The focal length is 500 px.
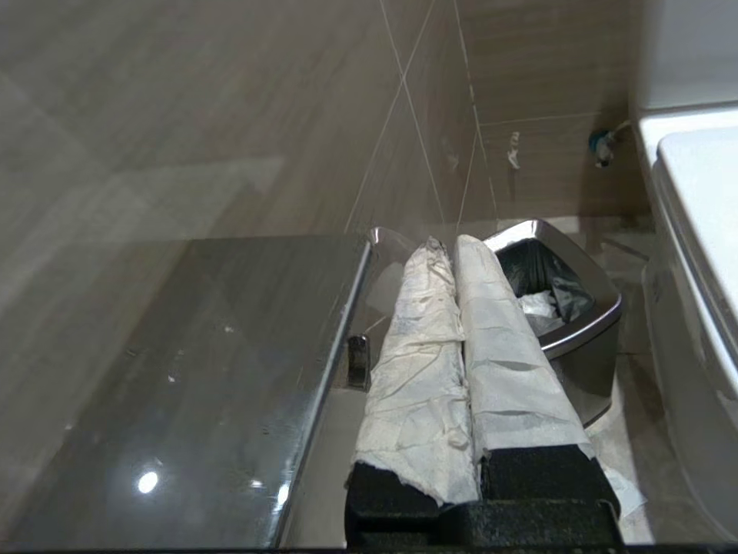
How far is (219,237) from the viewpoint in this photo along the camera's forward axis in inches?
11.50

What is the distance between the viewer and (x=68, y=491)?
200mm

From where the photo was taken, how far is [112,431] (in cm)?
21.5

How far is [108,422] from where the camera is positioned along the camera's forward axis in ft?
0.71

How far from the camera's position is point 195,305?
10.31 inches
